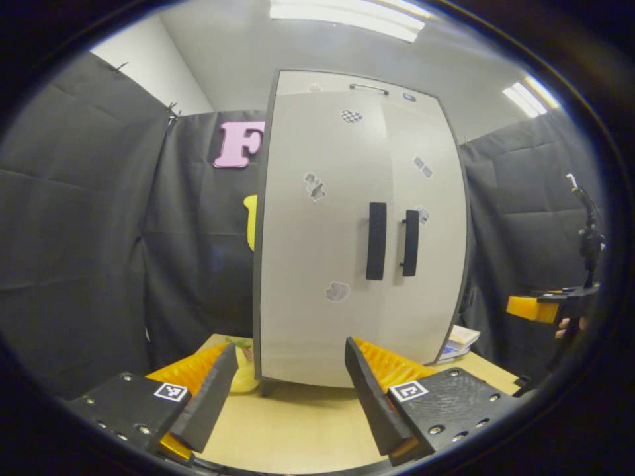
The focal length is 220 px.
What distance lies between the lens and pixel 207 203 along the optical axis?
935mm

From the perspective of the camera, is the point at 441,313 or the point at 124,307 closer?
the point at 441,313

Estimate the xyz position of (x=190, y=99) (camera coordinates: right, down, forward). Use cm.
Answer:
(-147.2, -195.9, 167.9)

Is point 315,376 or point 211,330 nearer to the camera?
point 315,376

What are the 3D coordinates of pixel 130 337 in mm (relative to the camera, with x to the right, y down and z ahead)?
(-867, 553, 592)

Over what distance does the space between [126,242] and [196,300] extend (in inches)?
19.28

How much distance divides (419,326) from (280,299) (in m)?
0.34

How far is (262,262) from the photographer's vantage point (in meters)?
0.44

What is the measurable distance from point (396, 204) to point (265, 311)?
0.39 metres

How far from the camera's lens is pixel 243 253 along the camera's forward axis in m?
0.97

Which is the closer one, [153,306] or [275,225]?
[275,225]

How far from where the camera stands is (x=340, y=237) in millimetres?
428

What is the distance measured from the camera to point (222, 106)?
2.37 metres

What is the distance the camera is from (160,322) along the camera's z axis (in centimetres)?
80.1

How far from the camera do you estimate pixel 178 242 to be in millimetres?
872

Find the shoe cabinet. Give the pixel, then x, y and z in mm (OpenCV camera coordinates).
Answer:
(357,231), at (82, -14, 427)

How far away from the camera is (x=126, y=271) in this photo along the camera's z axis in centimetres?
65.6

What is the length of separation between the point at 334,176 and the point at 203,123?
1064 mm
